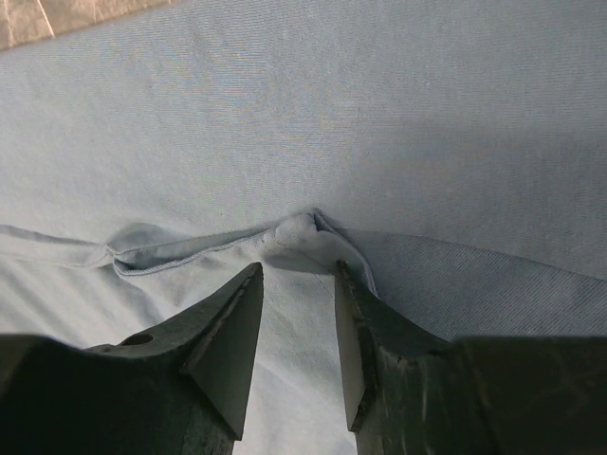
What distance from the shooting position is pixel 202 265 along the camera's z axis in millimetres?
177

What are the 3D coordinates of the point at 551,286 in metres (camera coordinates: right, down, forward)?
(0.078, 0.020, 0.120)

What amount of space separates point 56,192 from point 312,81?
16.9 centimetres

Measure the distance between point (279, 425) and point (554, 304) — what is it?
175 millimetres

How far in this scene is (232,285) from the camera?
11.6 cm

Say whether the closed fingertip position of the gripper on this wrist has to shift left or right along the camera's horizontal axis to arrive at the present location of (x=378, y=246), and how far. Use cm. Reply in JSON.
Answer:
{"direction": "right", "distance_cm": 3.0}

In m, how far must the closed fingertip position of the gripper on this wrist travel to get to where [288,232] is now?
0.016

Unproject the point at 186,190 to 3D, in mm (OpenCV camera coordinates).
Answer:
(-55, -16, 165)

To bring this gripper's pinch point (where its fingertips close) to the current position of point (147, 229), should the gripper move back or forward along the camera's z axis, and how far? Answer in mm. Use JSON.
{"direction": "forward", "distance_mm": 37}

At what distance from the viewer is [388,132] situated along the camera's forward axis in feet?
0.386

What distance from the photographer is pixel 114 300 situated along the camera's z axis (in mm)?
234

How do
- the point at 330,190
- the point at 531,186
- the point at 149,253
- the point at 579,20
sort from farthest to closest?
1. the point at 149,253
2. the point at 330,190
3. the point at 531,186
4. the point at 579,20

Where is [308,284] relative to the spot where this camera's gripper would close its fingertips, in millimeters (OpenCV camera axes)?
(4, 7, 13)

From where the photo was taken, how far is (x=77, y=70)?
0.157 metres

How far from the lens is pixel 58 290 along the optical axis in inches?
10.34

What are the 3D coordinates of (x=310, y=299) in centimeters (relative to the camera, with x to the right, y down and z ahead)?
(0.0, 3.3, 16.6)

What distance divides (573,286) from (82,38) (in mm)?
202

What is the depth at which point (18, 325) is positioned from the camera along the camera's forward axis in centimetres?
32.7

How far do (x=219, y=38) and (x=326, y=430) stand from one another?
0.204 m

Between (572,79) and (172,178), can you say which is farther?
(172,178)

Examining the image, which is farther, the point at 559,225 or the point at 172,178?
the point at 172,178

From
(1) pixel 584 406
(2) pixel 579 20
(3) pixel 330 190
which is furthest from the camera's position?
(3) pixel 330 190

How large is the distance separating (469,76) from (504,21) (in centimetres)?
1.5

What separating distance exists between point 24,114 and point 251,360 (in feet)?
0.560

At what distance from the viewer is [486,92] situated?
0.334 feet

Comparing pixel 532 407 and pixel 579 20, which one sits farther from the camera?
pixel 579 20

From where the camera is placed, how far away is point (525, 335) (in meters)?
0.135
